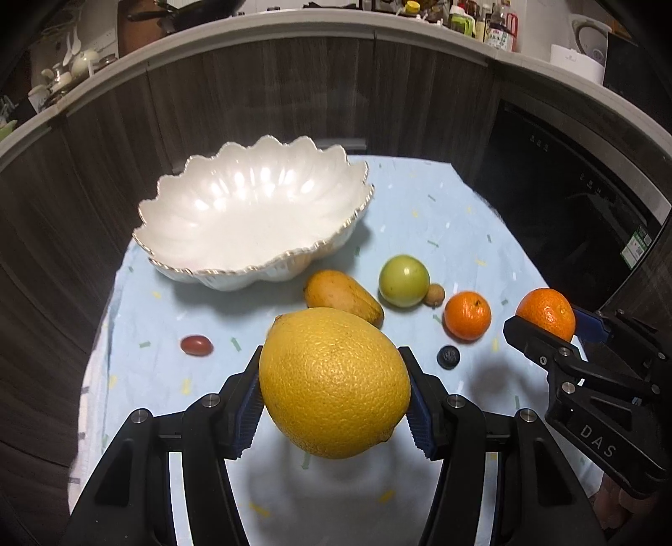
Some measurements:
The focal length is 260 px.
Operator: How wide is the green apple from the gripper's point of view? (in cm)
Robot: I'd say 4.9cm.
Operator: In terms of depth, which comes first from the camera: the red cherry tomato or the blue cloth?
Robot: The red cherry tomato is closest.
Operator: Which is farther away in this picture, the big yellow lemon or the green apple?
Robot: The green apple sits farther back.
